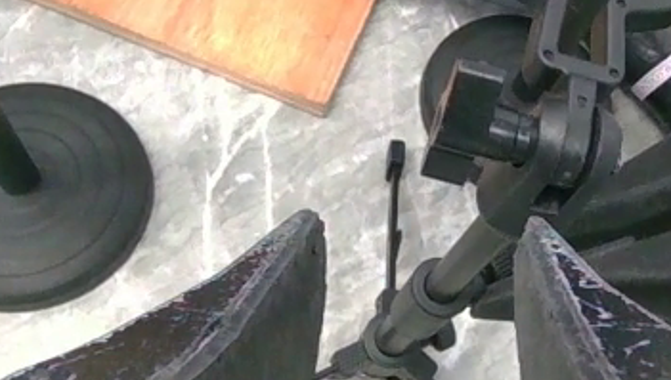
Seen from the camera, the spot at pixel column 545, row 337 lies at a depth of 0.093 metres.
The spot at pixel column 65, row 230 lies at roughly 0.392 metres from the camera.
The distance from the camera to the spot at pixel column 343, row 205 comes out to 0.428 metres.
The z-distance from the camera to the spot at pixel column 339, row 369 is 0.388 metres.
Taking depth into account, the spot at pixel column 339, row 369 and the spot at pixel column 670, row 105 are 0.228 metres apart.
